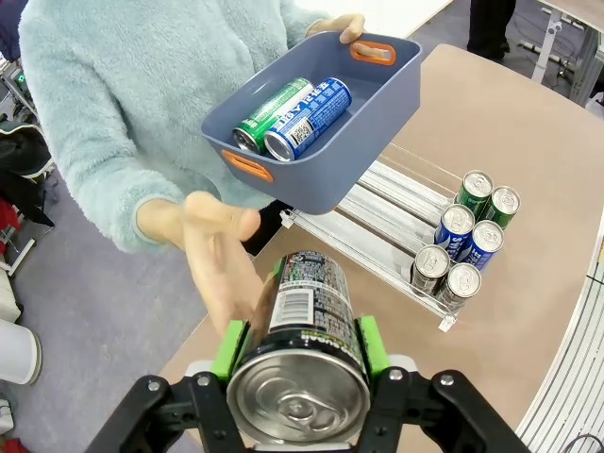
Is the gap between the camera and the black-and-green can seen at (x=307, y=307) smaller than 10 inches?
Yes.
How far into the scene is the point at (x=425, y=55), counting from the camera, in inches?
86.0 inches.
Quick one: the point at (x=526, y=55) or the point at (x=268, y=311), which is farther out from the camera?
The point at (x=526, y=55).
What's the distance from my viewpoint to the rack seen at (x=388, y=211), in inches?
25.7 inches.
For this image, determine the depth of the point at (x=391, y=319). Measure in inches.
22.3 inches.
